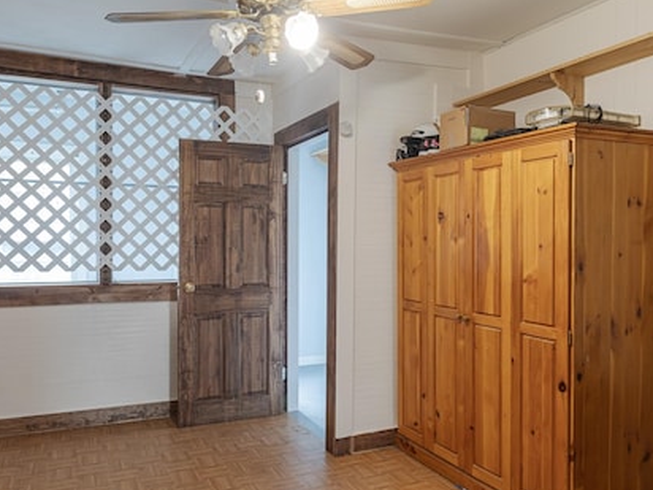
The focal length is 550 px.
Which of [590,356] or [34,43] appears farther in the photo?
[34,43]

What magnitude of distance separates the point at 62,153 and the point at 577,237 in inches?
117

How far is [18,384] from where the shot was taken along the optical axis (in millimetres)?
3347

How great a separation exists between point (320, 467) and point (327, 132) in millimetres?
1910

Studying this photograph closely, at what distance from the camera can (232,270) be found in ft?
12.1

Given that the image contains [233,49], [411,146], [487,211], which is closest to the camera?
[233,49]

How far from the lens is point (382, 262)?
3.25m

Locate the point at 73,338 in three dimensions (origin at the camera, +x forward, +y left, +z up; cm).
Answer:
(349, 165, -61)

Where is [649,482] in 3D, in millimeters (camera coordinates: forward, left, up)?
(2335, -1328, -982)

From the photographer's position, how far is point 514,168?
241cm

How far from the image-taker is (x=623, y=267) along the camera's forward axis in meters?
2.27

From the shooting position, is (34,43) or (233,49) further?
(34,43)

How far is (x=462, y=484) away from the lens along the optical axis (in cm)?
271

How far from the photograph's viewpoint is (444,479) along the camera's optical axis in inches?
111

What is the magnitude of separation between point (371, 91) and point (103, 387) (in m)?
2.56

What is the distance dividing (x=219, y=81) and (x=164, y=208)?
0.98 m

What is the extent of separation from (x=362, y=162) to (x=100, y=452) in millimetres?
2249

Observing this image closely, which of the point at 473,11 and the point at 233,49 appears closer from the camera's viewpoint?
the point at 233,49

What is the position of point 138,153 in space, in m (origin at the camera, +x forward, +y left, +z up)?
(3.67, 1.28, 0.62)

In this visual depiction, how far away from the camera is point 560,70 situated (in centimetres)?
260

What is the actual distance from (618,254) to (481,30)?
1496 millimetres

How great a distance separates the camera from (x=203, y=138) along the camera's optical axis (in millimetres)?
3862

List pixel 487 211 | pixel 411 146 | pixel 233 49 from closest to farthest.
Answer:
1. pixel 233 49
2. pixel 487 211
3. pixel 411 146
